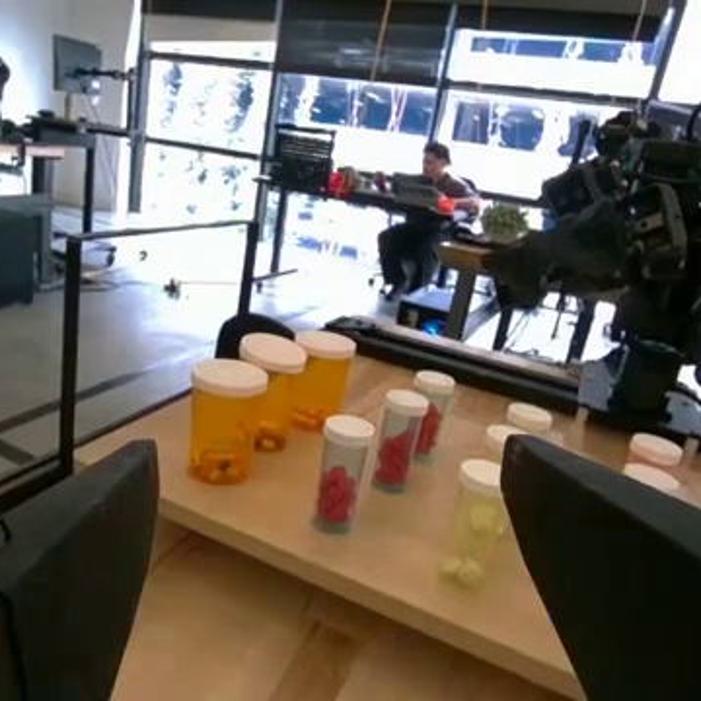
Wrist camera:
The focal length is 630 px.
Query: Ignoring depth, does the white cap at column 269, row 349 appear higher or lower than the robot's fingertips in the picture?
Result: higher
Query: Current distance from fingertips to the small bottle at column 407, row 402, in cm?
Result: 28.1
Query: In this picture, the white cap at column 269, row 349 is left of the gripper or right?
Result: left
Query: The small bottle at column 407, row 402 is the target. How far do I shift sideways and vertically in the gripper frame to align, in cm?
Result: 7.1 right, 10.1 down
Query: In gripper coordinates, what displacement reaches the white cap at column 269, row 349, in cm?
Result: 1.3 left, 8.5 down, 30.3 forward
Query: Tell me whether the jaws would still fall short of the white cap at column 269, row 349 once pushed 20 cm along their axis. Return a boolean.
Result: true
